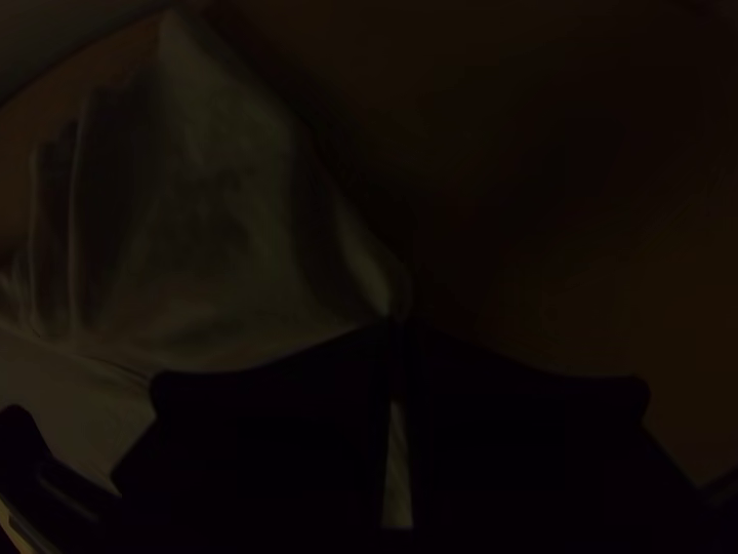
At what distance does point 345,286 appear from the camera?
0.110m

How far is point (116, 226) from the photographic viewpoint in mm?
120

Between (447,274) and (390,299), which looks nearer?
(390,299)

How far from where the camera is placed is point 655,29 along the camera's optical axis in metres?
0.109

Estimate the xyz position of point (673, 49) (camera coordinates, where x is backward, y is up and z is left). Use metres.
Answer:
(-0.109, 0.123, -0.172)

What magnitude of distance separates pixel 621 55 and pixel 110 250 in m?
0.254

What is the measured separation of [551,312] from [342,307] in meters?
0.082

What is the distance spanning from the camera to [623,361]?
0.127 m

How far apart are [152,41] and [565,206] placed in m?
0.190

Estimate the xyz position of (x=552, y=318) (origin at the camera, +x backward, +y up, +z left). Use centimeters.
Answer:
(-12.7, -1.8, -7.3)

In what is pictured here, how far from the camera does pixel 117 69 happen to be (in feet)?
0.364

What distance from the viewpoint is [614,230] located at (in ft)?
0.400

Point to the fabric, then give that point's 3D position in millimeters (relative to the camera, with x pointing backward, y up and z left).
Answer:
[216,226], at (-118, 17, 55)

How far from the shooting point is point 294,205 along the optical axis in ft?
0.362

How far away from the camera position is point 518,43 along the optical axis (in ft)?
0.385

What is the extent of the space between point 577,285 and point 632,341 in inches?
1.74
